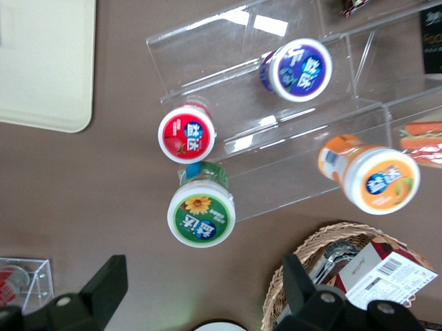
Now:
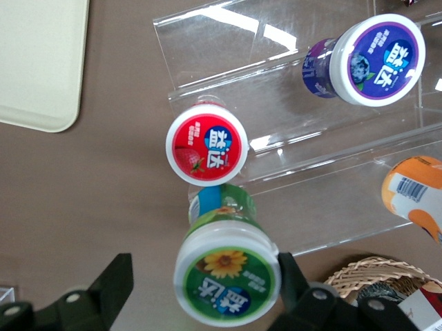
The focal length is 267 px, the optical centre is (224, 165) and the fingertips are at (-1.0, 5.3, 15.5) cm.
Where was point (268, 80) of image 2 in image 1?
[237, 82]
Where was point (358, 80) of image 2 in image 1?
[286, 84]
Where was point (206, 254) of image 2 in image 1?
[186, 199]
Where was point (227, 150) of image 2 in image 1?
[200, 137]
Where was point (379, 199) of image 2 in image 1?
[317, 168]
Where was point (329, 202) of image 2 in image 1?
[281, 172]
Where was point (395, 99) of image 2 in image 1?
[315, 96]
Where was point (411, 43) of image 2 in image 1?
[321, 57]
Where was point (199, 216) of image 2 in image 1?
[185, 181]
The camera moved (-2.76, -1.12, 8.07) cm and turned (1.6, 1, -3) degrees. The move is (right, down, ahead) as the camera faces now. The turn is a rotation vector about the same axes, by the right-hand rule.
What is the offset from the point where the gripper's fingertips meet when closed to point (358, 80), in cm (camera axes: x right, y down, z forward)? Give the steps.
Same point in image 1: (286, 84)
Lens distortion: small
Without the rotation = (286, 84) rotated by (-1.6, -1, 3) degrees = (285, 96)
Shift in x = 285 - 358 = -73 px
Pixels from centre = 285 - 224 = 61 px
Depth = (focal length * move right - pixels from centre * move ahead) / shift = (267 * (-2.76) - 61 * 8.07) / (-73) = (-736.92 - 492.27) / (-73) = -1229.19 / (-73) = 16.8 cm
Right of the camera ≈ 8.5 cm
Down from the camera ≈ -5.5 cm
Offset = (right, down, depth) - fingertips = (8.5, -5.5, 16.8) - (-1.0, 5.3, 15.5) = (9.5, -10.8, 1.3) cm
Would the fingertips close on that exact spot? no
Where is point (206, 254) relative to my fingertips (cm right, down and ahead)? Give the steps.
Same point in image 1: (186, 199)
Lens distortion: small
Without the rotation = (186, 199) rotated by (-1.6, -1, 3) degrees = (179, 205)
Shift in y = 205 - 254 = -49 px
Pixels from centre = 205 - 165 = 40 px
Depth = (focal length * move down - pixels from centre * move ahead) / shift = (267 * (-1.12) - 40 * 8.07) / (-49) = (-299.04 - 322.8) / (-49) = -621.84 / (-49) = 12.7 cm
Right of the camera = (x - centre x) * depth / focal length = (206 - 224) * 12.7 / 267 = -0.9 cm
Down from the camera = (y - centre y) * depth / focal length = (254 - 165) * 12.7 / 267 = 4.2 cm
Offset = (right, down, depth) - fingertips = (-0.9, 4.2, 12.7) - (-1.0, 5.3, 15.5) = (0.1, -1.1, -2.8) cm
Would the fingertips close on that exact spot? maybe
